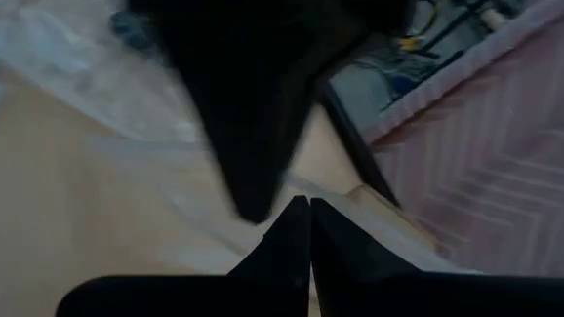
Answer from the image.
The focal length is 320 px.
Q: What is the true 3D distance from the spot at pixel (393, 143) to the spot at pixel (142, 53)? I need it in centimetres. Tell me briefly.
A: Around 84.1 centimetres.
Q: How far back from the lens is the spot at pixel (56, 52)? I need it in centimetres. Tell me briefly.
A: I'd say 24.5 centimetres.
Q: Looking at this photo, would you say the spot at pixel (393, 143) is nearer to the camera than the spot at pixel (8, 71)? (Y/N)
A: N
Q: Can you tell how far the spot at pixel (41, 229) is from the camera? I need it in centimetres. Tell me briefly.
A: 19.1 centimetres or so.
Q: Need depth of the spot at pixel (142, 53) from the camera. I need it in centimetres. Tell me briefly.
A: It's 29.6 centimetres away.
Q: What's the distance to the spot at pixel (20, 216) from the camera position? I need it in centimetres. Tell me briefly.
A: Looks like 18.8 centimetres.
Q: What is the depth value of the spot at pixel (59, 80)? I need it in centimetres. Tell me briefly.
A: Roughly 23.8 centimetres.
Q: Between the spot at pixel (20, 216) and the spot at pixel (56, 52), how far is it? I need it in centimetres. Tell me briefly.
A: Close to 13.4 centimetres.
